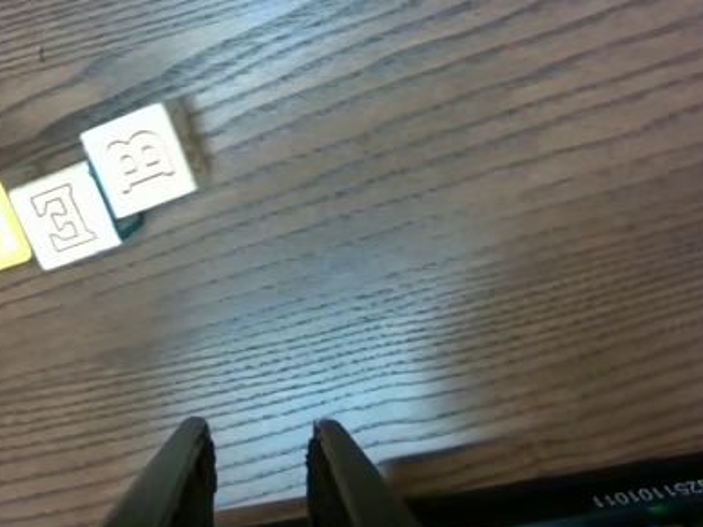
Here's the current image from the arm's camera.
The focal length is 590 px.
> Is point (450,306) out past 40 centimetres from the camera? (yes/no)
No.
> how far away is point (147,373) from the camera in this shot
Approximately 23.5 centimetres.
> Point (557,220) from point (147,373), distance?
Approximately 16.9 centimetres.
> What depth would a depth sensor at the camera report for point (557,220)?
Approximately 22.7 centimetres.
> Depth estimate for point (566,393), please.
Approximately 24.9 centimetres.
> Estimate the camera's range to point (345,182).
Approximately 21.7 centimetres.
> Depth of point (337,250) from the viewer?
Approximately 22.4 centimetres.
